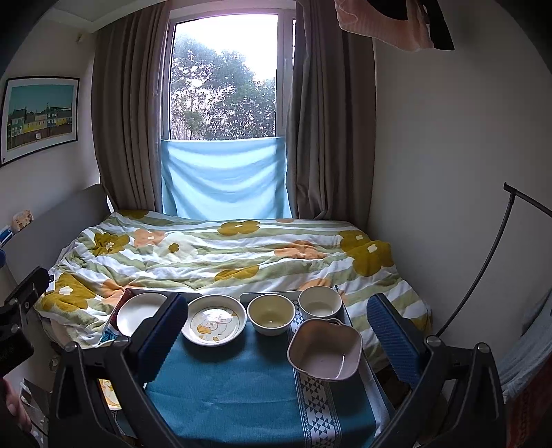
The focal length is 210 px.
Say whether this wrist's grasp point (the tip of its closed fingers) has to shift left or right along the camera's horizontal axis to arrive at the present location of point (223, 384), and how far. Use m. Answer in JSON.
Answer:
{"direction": "left", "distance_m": 0.111}

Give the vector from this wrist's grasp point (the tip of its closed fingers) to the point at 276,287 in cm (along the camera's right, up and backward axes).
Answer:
(0.1, -18.6, -72.9)

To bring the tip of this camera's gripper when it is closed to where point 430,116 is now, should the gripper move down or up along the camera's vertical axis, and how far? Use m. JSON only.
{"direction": "up", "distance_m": 0.660}

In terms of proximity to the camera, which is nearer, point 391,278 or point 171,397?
point 171,397

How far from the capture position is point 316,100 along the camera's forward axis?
120.9cm

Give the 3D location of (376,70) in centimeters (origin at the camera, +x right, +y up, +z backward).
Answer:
(76.8, 125.0, -110.9)

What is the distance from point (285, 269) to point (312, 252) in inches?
9.78

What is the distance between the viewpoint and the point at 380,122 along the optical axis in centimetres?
128.0

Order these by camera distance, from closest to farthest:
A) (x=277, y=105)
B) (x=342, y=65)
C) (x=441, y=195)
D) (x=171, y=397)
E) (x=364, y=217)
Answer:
(x=171, y=397), (x=441, y=195), (x=342, y=65), (x=277, y=105), (x=364, y=217)

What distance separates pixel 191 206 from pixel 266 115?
90.8 centimetres

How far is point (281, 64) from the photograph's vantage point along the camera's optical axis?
1190 millimetres

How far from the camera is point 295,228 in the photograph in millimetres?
1328

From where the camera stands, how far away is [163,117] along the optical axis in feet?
4.017

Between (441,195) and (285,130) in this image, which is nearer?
(441,195)

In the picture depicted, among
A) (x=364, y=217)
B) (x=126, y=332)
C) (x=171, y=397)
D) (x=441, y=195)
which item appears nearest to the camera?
(x=171, y=397)

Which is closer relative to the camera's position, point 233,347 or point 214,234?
point 233,347

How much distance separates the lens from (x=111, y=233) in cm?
107.7

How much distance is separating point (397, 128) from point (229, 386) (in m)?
1.545

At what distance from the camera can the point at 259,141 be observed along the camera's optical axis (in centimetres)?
145.0

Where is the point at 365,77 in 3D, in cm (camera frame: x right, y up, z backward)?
(65.5, 114.9, -113.0)

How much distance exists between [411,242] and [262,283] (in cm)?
93.2

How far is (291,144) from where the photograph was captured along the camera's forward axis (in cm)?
140.2

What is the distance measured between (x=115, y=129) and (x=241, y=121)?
95.7cm

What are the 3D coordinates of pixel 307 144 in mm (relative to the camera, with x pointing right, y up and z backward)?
(226, 637, -1395)

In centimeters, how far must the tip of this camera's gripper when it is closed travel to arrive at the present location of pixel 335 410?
36.3

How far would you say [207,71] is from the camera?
3.839ft

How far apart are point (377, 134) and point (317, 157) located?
54.1 cm
